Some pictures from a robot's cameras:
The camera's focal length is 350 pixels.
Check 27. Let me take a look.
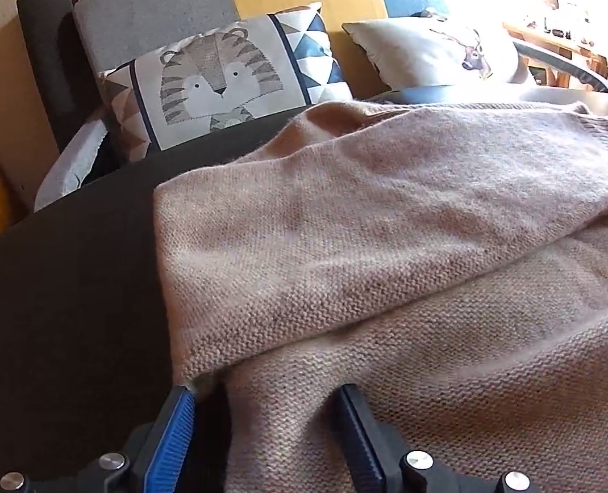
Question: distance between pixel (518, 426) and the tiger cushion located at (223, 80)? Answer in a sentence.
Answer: The segment joining pixel (518, 426) and the tiger cushion located at (223, 80) has a length of 731 millimetres.

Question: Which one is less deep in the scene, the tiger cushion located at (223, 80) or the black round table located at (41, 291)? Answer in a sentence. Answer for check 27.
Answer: For the tiger cushion located at (223, 80) versus the black round table located at (41, 291), closer to the camera is the black round table.

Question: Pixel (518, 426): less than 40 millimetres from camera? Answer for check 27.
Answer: no

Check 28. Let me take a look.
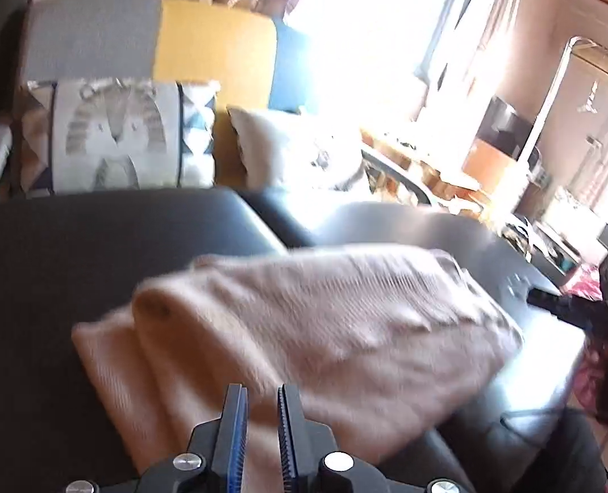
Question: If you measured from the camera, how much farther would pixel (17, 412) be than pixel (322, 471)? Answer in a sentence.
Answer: Behind pixel (322, 471), at a greater camera distance, sits pixel (17, 412), by 78 millimetres.

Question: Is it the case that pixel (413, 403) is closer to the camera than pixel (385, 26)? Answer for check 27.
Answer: yes

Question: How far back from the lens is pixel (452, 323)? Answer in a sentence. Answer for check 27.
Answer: Pixel (452, 323) has a depth from the camera of 111 millimetres.

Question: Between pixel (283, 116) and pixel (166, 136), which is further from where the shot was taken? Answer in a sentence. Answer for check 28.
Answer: Comparing how far pixel (166, 136) and pixel (283, 116) are from the camera, the farther is pixel (283, 116).

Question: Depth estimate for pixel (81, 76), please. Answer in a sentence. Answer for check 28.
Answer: The depth at pixel (81, 76) is 703 millimetres.

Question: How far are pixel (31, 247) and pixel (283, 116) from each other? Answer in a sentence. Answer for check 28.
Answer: From pixel (31, 247) to pixel (283, 116) it is 885 millimetres.

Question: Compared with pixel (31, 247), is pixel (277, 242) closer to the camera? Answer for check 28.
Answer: no

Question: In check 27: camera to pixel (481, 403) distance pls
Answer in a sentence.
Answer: The picture puts pixel (481, 403) at a depth of 94 millimetres.

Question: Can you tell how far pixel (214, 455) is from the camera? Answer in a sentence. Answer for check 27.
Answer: The range from the camera to pixel (214, 455) is 112 millimetres.

